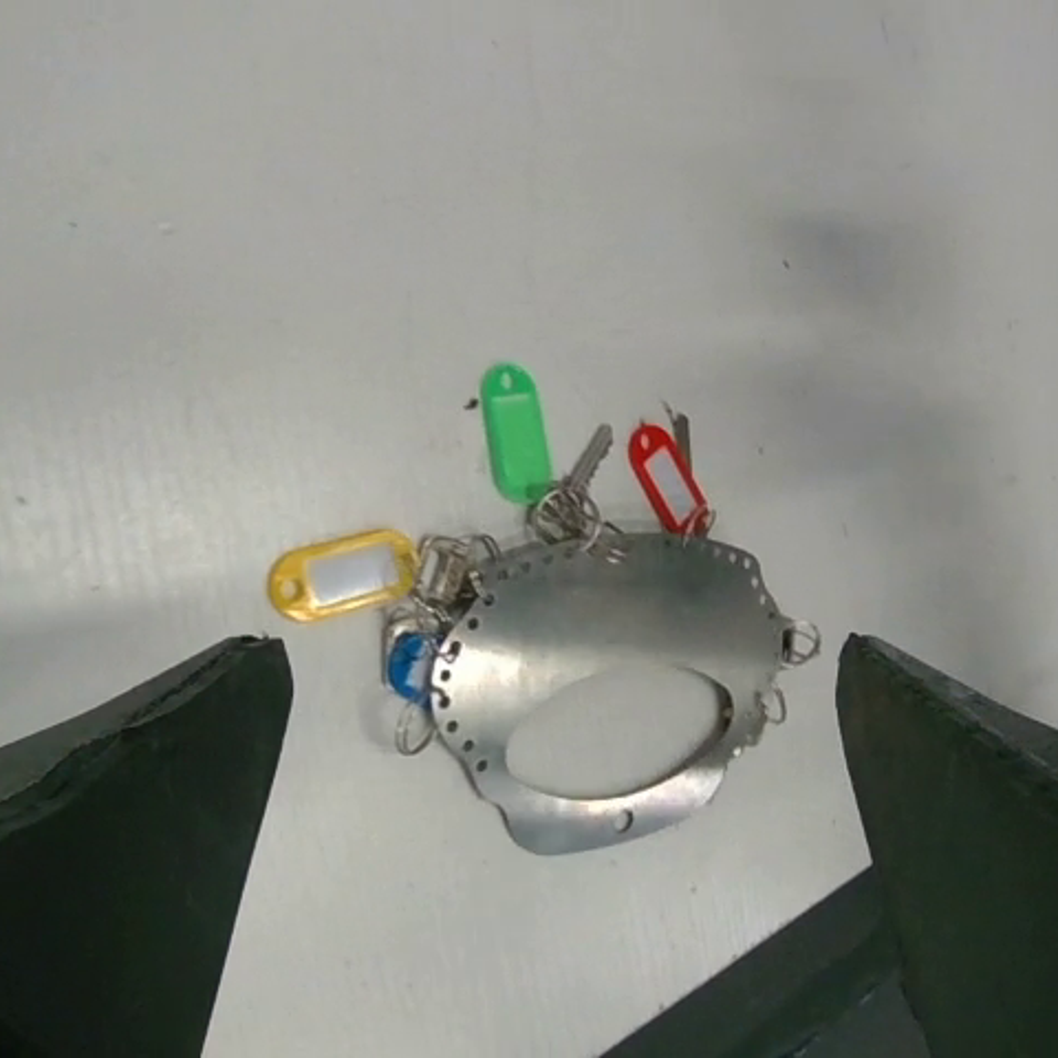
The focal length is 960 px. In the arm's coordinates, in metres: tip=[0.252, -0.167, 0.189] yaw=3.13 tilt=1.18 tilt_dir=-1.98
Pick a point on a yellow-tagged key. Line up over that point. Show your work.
Yellow-tagged key: pixel (342, 574)
Spot straight below the gripper: (176, 663)
Gap right in the picture ≈ 0.048 m
Gap up in the picture ≈ 0.028 m
Picture right, in the arm's axes = (cos(yaw), sin(yaw)) = (cos(3.13), sin(3.13)) = (-1.000, 0.012)
Picture up, in the arm's axes = (-sin(yaw), cos(yaw)) = (-0.012, -1.000)
Move = gap right × picture right + gap up × picture up = 0.048 × (-1.000, 0.012) + 0.028 × (-0.012, -1.000) = (-0.048, -0.027) m
Target = tip + move = (0.252, -0.167) + (-0.048, -0.027) = (0.204, -0.194) m
Distance to move = √((-0.048)² + (-0.027)²) = 0.055 m
Lined up before moving (within 0.02 m)? 0.055 ≥ 0.02, so no
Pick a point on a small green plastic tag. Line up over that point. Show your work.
Small green plastic tag: pixel (510, 397)
Spot straight below the gripper: (176, 663)
Gap right in the picture ≈ 0.105 m
Gap up in the picture ≈ 0.093 m
Picture right, in the arm's axes = (cos(yaw), sin(yaw)) = (cos(3.13), sin(3.13)) = (-1.000, 0.012)
Picture up, in the arm's axes = (-sin(yaw), cos(yaw)) = (-0.012, -1.000)
Move = gap right × picture right + gap up × picture up = 0.105 × (-1.000, 0.012) + 0.093 × (-0.012, -1.000) = (-0.106, -0.092) m
Target = tip + move = (0.252, -0.167) + (-0.106, -0.092) = (0.146, -0.259) m
Distance to move = √((-0.106)² + (-0.092)²) = 0.140 m
Lined up before moving (within 0.02 m)? 0.140 ≥ 0.02, so no
